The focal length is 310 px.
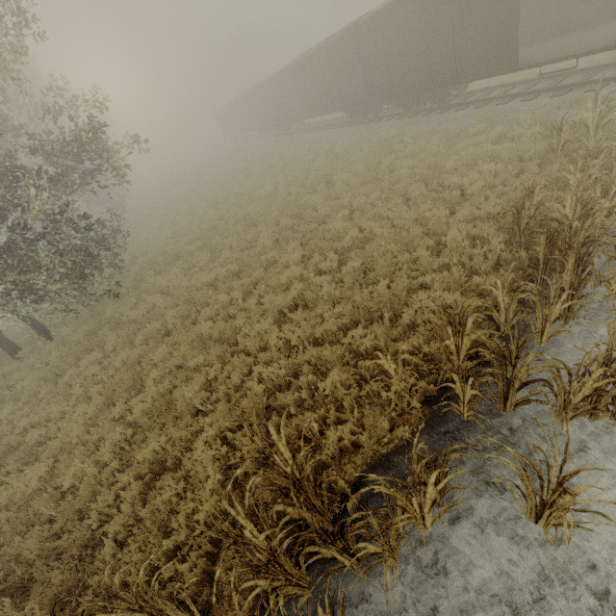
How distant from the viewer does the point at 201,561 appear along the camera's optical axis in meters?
4.10

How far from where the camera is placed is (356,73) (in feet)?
57.5

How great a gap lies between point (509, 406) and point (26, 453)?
34.5 ft

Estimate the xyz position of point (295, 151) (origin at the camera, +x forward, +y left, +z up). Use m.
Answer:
(24.95, 1.05, 12.67)

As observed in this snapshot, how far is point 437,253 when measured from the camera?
784 centimetres

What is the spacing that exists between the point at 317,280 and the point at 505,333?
4412 mm

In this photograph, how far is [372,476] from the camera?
291 centimetres

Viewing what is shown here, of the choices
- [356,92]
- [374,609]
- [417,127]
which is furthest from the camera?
[356,92]

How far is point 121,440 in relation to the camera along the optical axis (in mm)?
6402

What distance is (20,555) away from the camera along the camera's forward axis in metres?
5.26

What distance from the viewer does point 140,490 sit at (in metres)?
5.54

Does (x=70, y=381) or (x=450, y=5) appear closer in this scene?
(x=70, y=381)

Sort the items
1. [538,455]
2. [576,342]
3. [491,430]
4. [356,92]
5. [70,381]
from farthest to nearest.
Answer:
[356,92], [70,381], [576,342], [491,430], [538,455]

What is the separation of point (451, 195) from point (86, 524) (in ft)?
36.0

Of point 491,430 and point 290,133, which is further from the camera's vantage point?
point 290,133

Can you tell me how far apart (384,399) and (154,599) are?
3.74 m

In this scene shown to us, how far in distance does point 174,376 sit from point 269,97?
2933 cm

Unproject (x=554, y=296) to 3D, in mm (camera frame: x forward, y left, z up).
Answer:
(4309, -3454, 155)

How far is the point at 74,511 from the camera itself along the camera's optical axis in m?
5.48

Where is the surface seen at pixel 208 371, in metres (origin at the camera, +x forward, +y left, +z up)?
(7.27, 2.35, -1.49)

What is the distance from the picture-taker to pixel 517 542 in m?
3.51

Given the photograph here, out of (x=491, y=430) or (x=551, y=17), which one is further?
(x=551, y=17)
